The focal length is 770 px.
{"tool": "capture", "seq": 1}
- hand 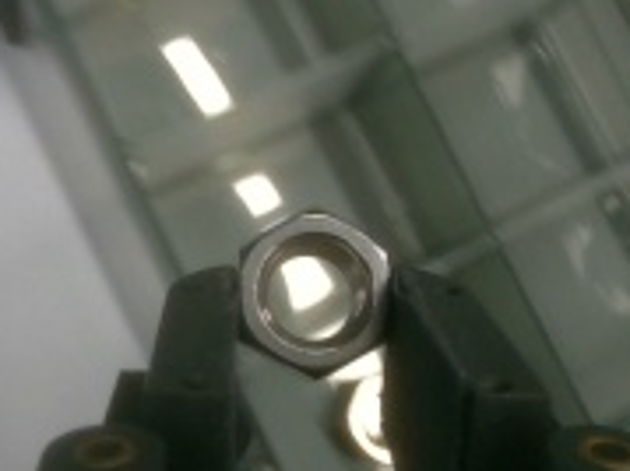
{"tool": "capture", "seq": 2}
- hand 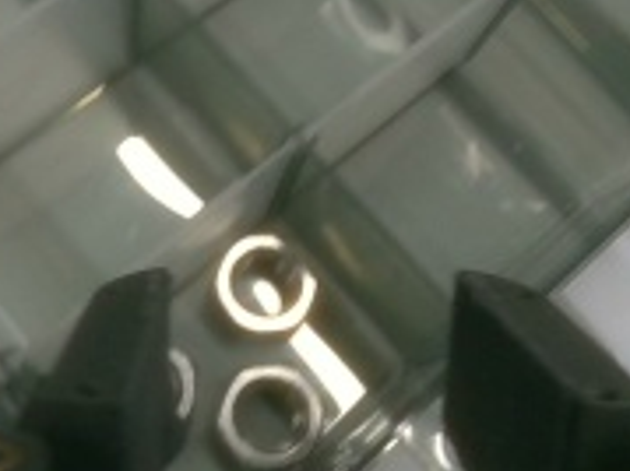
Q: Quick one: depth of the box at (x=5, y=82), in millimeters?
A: Around 142mm.
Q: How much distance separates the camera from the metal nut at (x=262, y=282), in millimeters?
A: Around 167mm.
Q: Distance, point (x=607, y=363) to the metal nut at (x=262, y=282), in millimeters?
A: Around 98mm.
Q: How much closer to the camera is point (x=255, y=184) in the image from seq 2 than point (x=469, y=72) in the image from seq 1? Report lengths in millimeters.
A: 80mm.
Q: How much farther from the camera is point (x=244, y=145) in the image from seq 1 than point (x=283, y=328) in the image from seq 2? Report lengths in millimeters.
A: 35mm.
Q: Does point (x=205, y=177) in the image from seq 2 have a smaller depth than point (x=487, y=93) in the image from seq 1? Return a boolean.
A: True
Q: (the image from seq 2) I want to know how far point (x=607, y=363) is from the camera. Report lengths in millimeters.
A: Around 78mm.
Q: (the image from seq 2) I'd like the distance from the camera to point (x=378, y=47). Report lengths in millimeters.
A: Around 191mm.
